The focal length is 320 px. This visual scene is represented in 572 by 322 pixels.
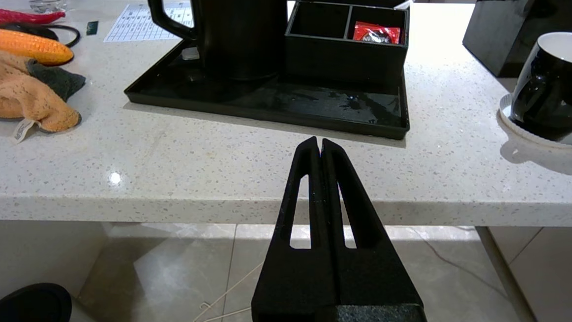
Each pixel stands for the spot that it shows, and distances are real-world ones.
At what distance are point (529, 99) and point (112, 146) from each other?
478 millimetres

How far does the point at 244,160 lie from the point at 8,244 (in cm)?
90.4

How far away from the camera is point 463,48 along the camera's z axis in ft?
1.87

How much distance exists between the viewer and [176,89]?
46.5 centimetres

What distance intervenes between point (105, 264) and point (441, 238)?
1378 millimetres

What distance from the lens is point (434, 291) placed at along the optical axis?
1.17 meters

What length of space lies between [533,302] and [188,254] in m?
1.26

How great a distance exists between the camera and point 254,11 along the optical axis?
0.42m

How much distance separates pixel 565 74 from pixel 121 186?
46.3cm

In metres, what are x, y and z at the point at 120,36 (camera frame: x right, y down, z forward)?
(-0.314, -0.237, 0.624)

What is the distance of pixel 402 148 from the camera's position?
1.195 feet

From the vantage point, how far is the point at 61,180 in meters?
0.35

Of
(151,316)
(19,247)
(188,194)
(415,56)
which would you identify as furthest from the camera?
(151,316)

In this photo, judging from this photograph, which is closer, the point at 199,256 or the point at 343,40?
the point at 343,40

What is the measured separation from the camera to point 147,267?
127.2 centimetres

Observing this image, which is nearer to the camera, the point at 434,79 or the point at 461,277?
the point at 434,79

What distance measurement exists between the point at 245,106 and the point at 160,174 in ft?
0.48

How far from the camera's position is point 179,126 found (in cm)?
40.5

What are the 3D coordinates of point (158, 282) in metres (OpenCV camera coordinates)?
(-0.484, 0.463, 1.230)

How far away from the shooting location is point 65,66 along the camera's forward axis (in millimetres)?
532

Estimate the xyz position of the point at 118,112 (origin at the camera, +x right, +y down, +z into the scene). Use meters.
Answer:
(-0.220, -0.064, 0.431)

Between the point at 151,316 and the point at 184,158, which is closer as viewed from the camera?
the point at 184,158

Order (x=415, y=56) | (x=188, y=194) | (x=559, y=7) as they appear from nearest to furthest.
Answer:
1. (x=188, y=194)
2. (x=559, y=7)
3. (x=415, y=56)
